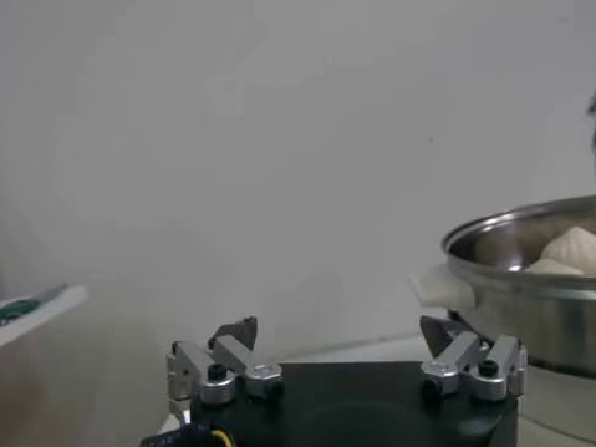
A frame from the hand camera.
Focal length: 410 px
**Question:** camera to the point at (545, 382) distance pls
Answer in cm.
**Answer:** 29.2 cm.

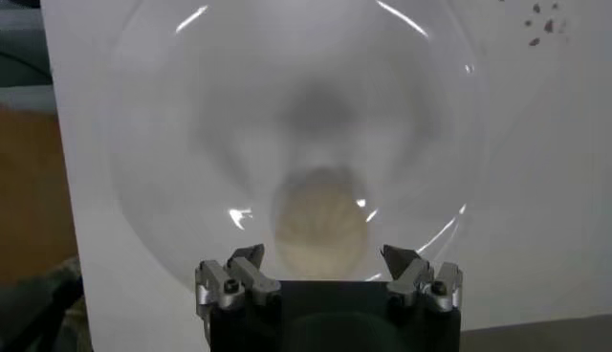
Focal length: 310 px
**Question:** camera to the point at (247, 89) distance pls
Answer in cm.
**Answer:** 27.3 cm.

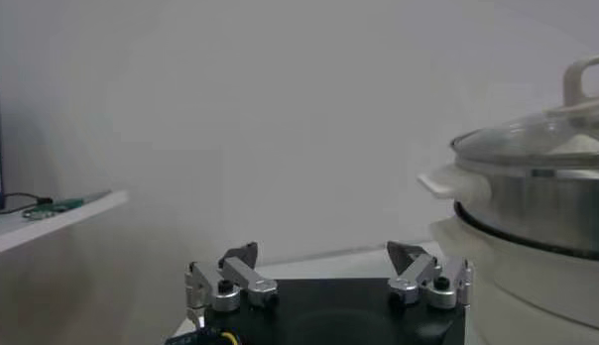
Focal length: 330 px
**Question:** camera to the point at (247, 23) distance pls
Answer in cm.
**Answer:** 60.7 cm.

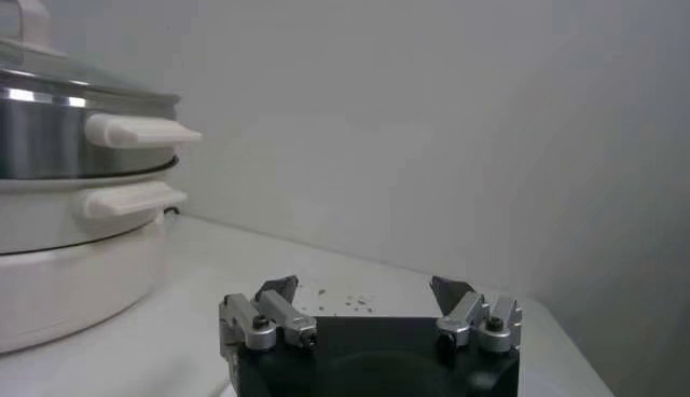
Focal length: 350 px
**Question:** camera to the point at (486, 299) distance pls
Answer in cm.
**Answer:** 54.6 cm.

